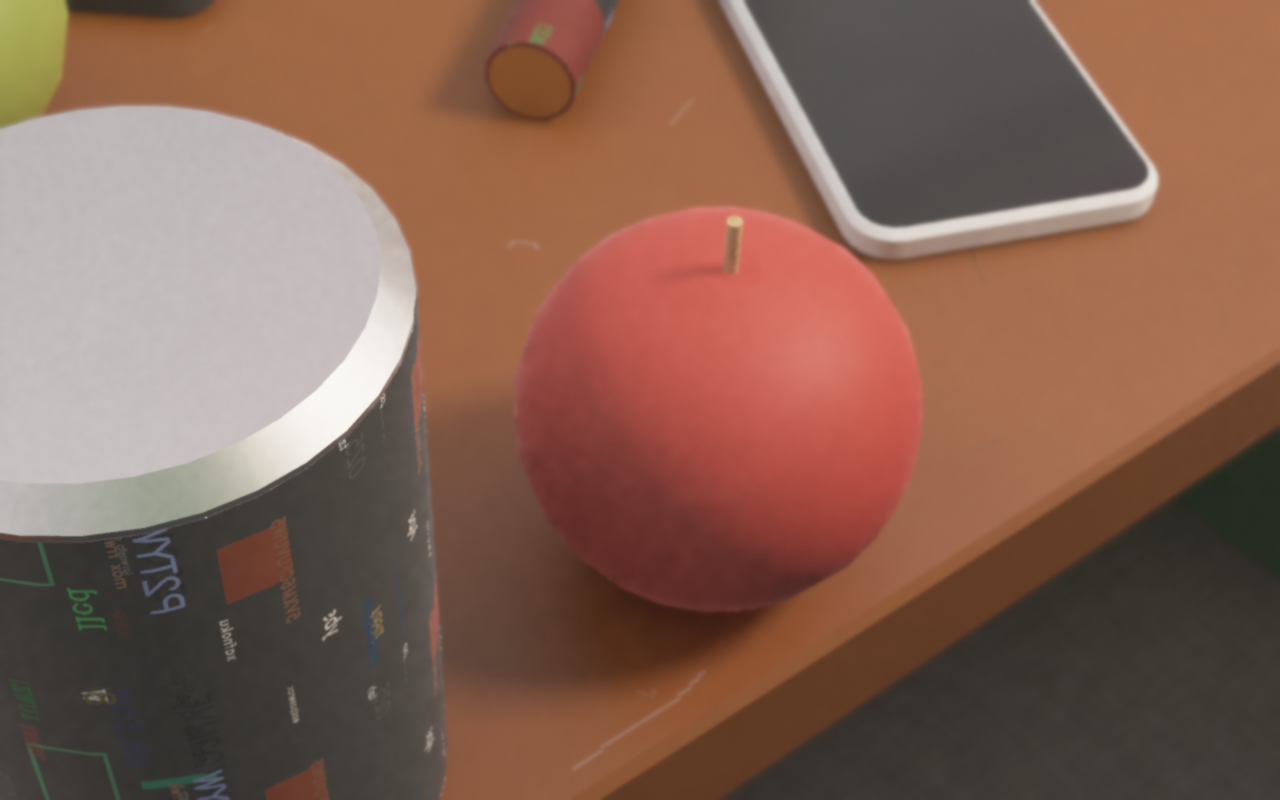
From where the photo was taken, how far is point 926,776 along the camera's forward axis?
1033 millimetres

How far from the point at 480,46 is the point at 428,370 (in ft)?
0.349

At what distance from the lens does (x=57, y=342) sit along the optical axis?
0.219m

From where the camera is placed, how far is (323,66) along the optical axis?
0.437 metres

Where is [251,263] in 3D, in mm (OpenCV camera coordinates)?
(-47, -17, 230)

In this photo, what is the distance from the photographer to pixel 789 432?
29.1 centimetres

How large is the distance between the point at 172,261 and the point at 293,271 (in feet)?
0.048

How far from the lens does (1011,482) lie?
0.357 m

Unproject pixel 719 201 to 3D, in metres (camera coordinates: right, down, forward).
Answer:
(0.017, -0.043, 0.410)

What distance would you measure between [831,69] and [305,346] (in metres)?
0.235

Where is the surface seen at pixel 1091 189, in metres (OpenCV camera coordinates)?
(0.096, -0.045, 0.404)

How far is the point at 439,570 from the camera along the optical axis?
33.7 cm

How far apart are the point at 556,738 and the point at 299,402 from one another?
0.117 metres

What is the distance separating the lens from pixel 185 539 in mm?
210

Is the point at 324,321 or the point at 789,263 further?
the point at 789,263

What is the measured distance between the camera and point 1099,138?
41.6 centimetres

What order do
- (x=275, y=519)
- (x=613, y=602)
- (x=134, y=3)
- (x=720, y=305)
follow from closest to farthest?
1. (x=275, y=519)
2. (x=720, y=305)
3. (x=613, y=602)
4. (x=134, y=3)

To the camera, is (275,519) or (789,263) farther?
(789,263)

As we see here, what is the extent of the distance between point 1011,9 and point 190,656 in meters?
0.292

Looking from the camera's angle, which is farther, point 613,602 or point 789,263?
point 613,602

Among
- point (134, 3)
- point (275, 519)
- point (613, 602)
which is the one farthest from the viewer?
point (134, 3)

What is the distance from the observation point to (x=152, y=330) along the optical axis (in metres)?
0.221

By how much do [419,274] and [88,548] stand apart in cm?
18.9
